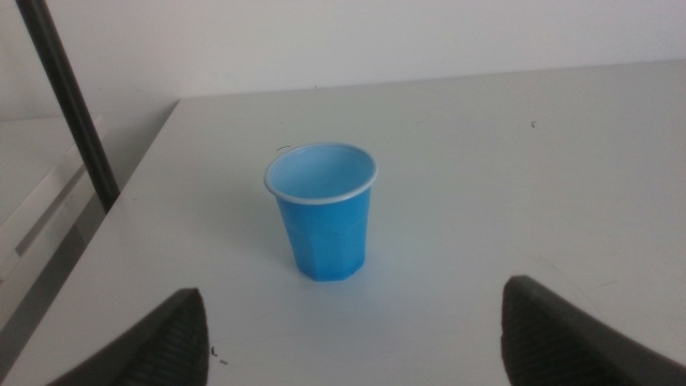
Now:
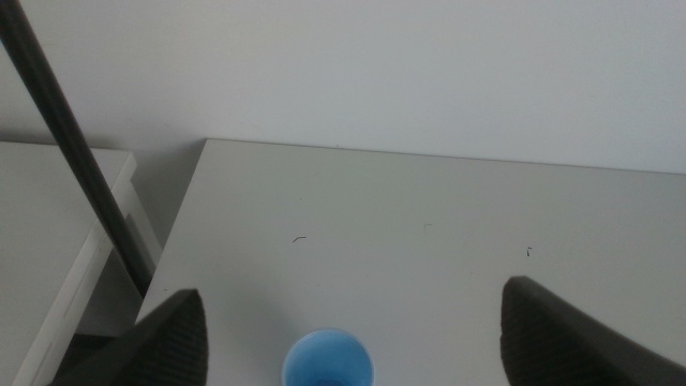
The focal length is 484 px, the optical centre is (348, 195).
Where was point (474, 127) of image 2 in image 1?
[448, 35]
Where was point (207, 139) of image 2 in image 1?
[180, 100]
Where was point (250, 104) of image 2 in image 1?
[220, 46]
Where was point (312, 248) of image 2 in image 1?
hidden
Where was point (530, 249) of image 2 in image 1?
[531, 124]
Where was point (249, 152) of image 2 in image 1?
[224, 103]
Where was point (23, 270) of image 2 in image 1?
out of view
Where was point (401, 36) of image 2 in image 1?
out of view
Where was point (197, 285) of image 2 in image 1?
[170, 192]
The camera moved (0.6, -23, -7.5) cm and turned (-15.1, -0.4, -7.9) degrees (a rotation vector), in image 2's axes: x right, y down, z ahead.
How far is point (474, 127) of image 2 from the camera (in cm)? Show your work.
Match in image 1: (448, 35)
Lens distortion: small
With the camera's turn undone = (448, 35) rotated by (15.1, 0.4, 7.9) degrees = (498, -105)
Parallax in y = -105 - 127 = -232 px
Pixels from centre = -105 - 195 = -300 px
Depth = (focal length × move down - pixels from centre × move ahead) / parallax = (484 × (-23) - (-300) × (-7.5)) / (-232) = (-11132 - 2250) / (-232) = -13382 / (-232) = 57.7 cm
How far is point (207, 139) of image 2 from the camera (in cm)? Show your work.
Match in image 1: (180, 100)
Lens distortion: small
With the camera's turn undone = (180, 100) rotated by (15.1, 0.4, 7.9) degrees = (193, -68)
Parallax in y = -68 - 139 = -207 px
Pixels from centre = -68 - 195 = -263 px
Depth = (focal length × move down - pixels from centre × move ahead) / parallax = (484 × (-23) - (-263) × (-7.5)) / (-207) = (-11132 - 1972.5) / (-207) = -13104.5 / (-207) = 63.3 cm
